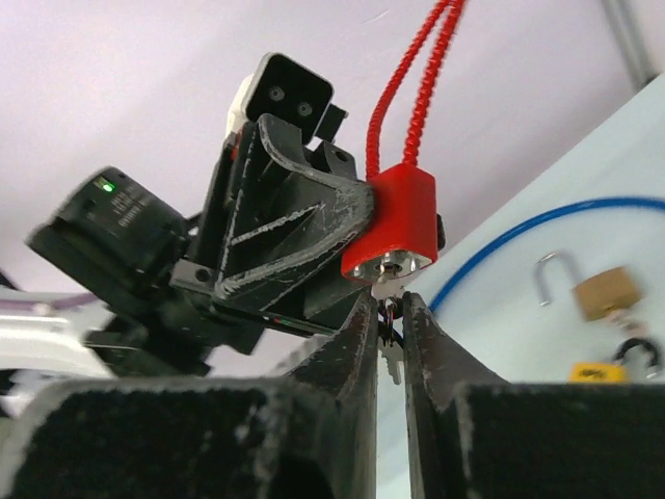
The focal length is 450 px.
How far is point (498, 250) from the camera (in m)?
0.63
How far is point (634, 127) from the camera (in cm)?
65.4
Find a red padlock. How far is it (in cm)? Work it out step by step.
Pixel: (396, 248)
Edge pixels: (389, 168), (389, 277)
Apparent span = 277 − 168 = 109 px
Real span ≈ 3.5 cm
Distance from the camera = focal length × real span ÷ apparent span = 450 × 3.5 ÷ 109 = 14.4 cm
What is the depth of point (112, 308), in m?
0.26
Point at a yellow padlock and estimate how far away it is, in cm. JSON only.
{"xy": [585, 369], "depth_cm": 38.9}
